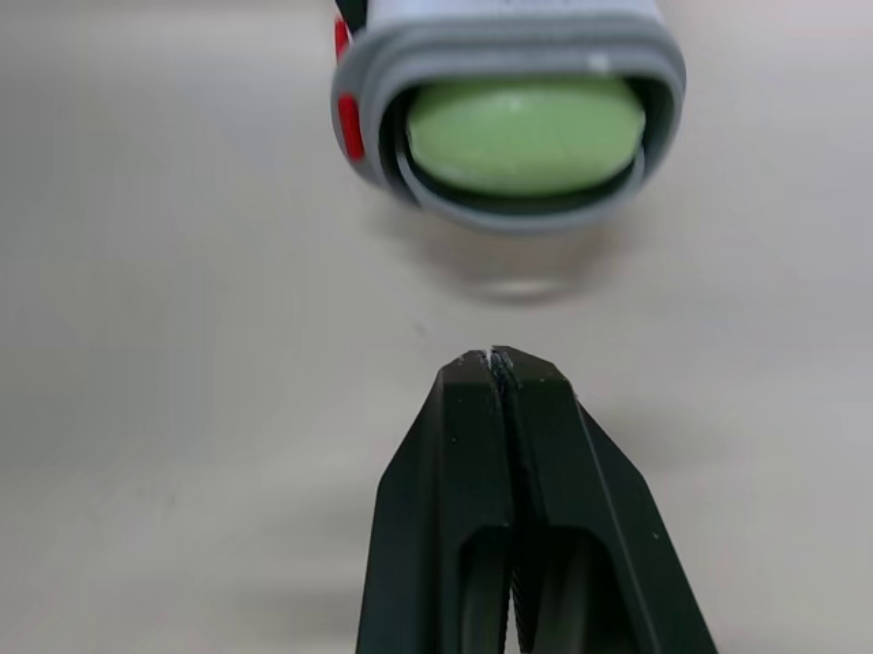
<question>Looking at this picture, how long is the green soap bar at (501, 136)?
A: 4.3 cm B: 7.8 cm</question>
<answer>A</answer>
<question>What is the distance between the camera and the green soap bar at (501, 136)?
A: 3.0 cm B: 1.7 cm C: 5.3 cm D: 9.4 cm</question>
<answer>D</answer>
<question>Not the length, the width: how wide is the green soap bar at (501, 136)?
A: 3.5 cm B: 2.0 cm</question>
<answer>B</answer>
